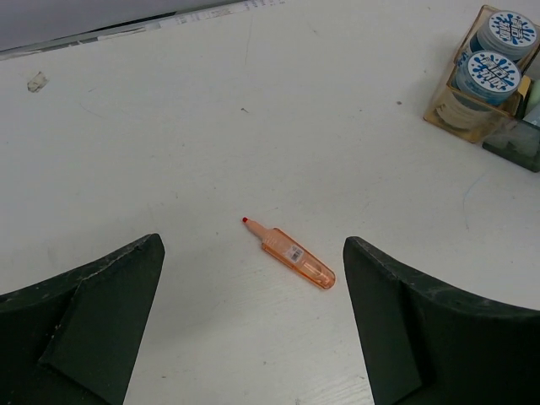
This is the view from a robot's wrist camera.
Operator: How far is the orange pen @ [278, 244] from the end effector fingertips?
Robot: 19.9 cm
